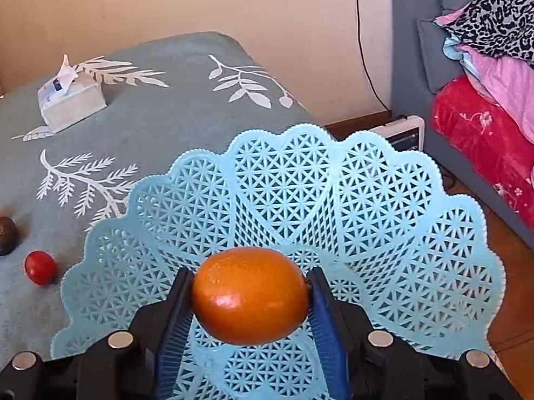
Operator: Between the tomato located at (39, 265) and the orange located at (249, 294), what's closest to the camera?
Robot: The orange
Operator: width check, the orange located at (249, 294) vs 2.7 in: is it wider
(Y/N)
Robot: N
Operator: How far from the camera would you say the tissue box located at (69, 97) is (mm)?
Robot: Around 399 mm
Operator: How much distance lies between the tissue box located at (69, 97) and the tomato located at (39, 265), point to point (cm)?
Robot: Around 28.0 cm
